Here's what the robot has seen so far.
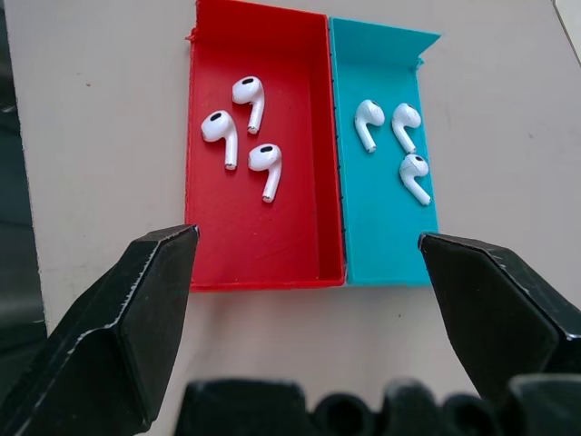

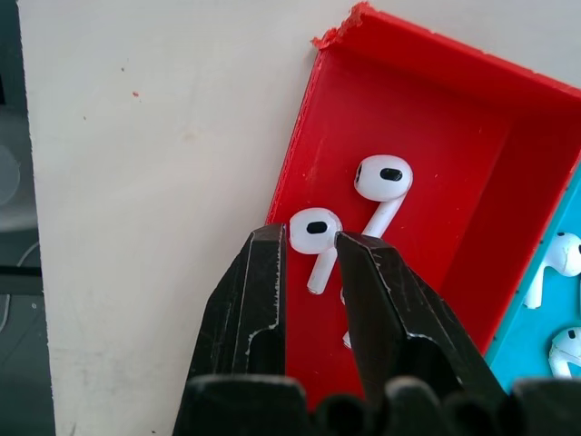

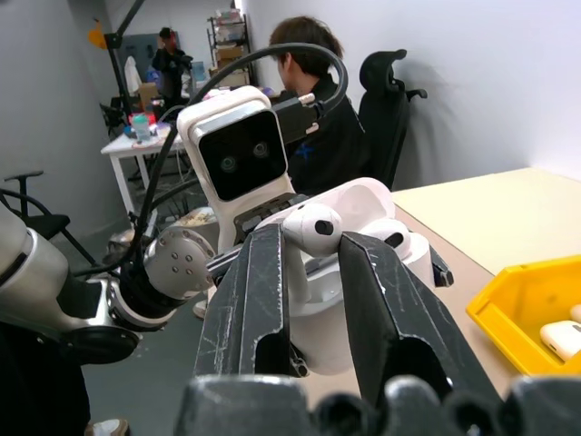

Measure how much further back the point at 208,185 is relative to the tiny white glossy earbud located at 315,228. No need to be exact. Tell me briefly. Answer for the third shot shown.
That's about 0.09m.

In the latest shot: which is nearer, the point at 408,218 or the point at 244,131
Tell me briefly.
the point at 244,131

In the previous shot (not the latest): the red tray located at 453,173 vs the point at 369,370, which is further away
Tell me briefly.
The red tray located at 453,173, by depth.

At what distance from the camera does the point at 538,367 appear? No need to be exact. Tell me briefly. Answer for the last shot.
0.30m from the camera.

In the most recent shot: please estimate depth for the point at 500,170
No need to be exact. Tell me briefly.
0.94m.

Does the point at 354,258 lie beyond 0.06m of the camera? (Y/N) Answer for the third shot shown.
Y

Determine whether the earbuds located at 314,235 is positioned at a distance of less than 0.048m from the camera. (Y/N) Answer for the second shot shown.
N

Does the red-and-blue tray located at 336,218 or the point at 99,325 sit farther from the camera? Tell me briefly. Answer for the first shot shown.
The red-and-blue tray located at 336,218 is deeper.

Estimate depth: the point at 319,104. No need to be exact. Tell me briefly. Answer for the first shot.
Around 0.20m.

